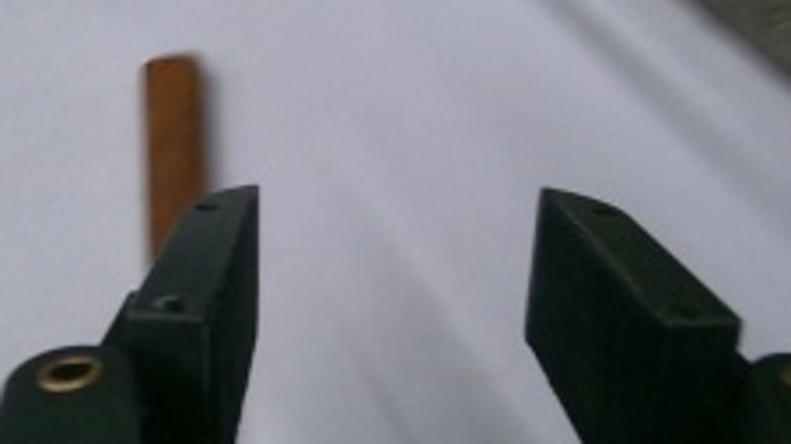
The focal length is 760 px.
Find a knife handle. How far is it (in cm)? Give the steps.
Pixel: (173, 127)
Endpoints: (145, 155), (204, 155)
Span in pixels = 204 − 145 = 59 px
Actual span ≈ 1.4 cm
Distance from the camera = focal length × actual span ÷ span in pixels = 760 × 1.4 ÷ 59 = 18.0 cm
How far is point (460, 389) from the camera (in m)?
0.155
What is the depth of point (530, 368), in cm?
15.6
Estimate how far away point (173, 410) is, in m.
0.073
